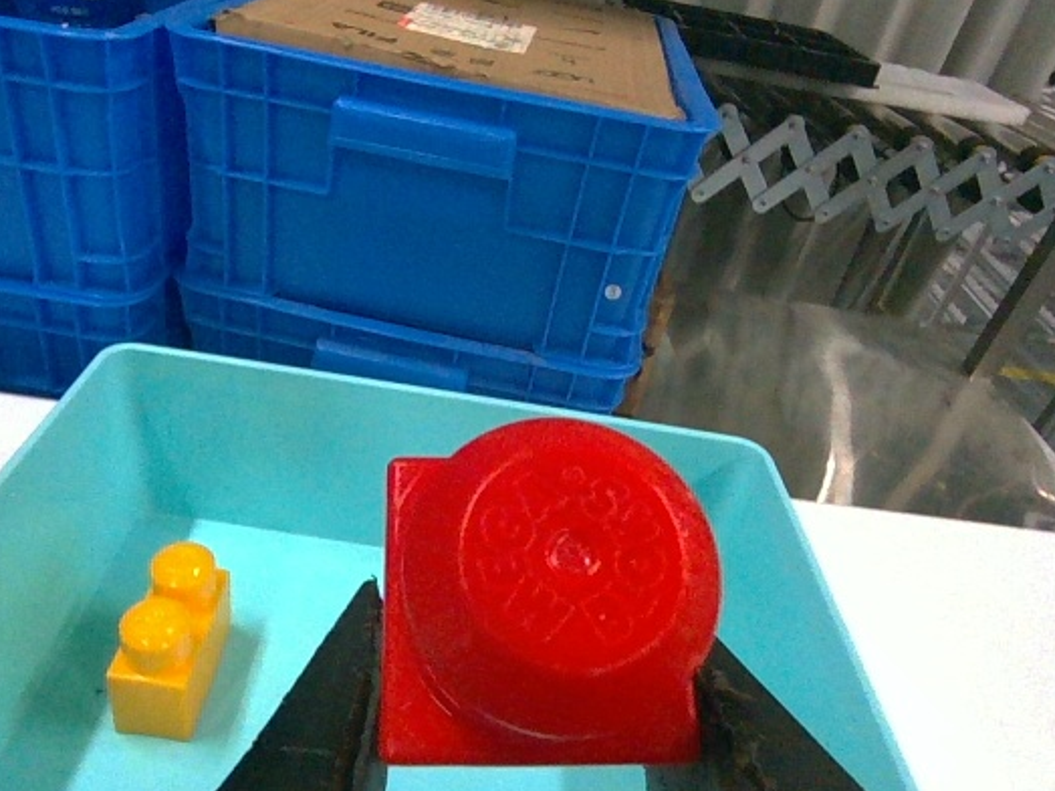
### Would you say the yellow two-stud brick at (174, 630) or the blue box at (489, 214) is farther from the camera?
the blue box

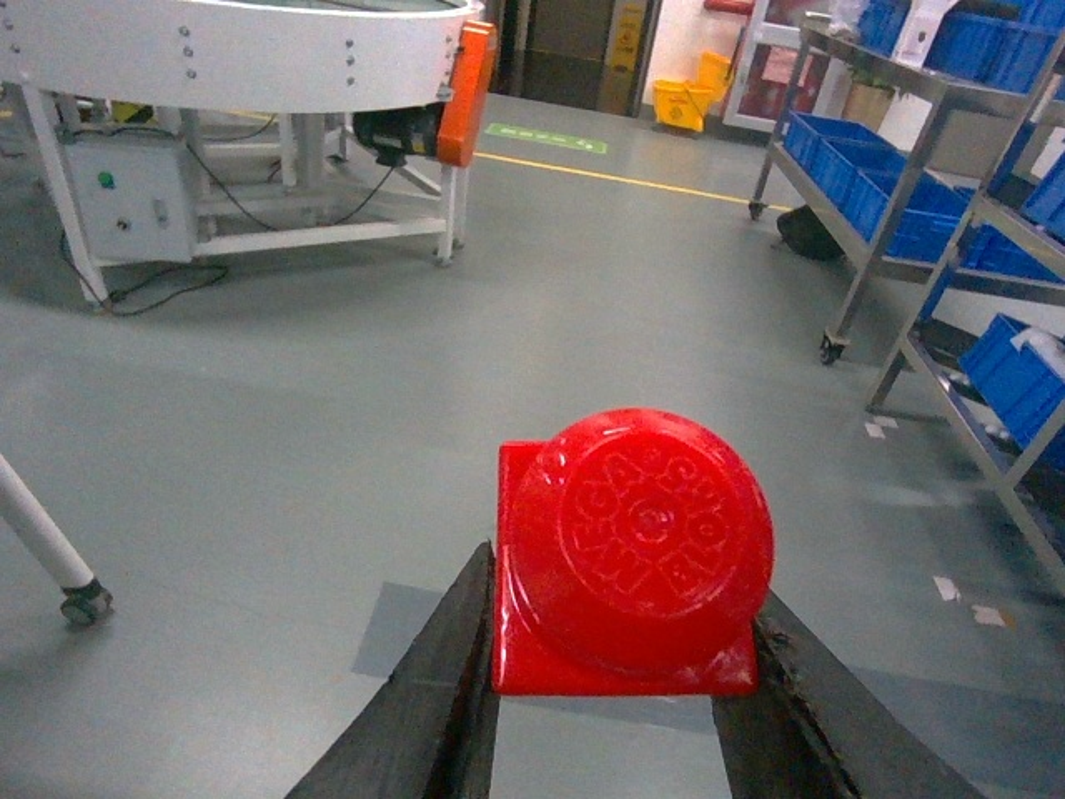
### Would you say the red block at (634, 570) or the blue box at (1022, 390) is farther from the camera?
the blue box

